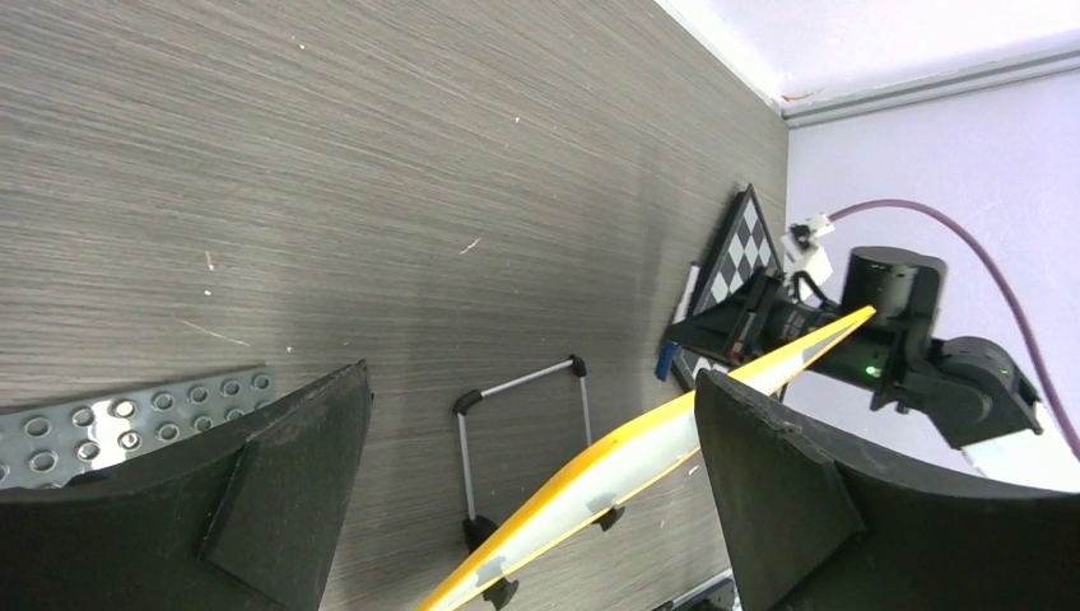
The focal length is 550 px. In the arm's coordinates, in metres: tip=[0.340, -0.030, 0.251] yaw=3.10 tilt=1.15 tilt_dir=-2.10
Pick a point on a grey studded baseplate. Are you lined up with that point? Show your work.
Grey studded baseplate: at (65, 439)
Going straight down, the gripper lands at: (234, 357)
Gap right in the picture ≈ -0.074 m
Gap up in the picture ≈ -0.037 m
Picture right, in the arm's axes = (cos(yaw), sin(yaw)) = (cos(3.10), sin(3.10)) = (-0.999, 0.042)
Picture up, in the arm's axes = (-sin(yaw), cos(yaw)) = (-0.042, -0.999)
Move = gap right × picture right + gap up × picture up = -0.074 × (-0.999, 0.042) + (-0.037) × (-0.042, -0.999) = (0.075, 0.034) m
Goal = tip + move = (0.340, -0.030) + (0.075, 0.034) = (0.415, 0.004) m
Length of the move = √(0.075² + 0.034²) = 0.082 m
Lined up (within 0.02 m)? 0.082 ≥ 0.02, so no
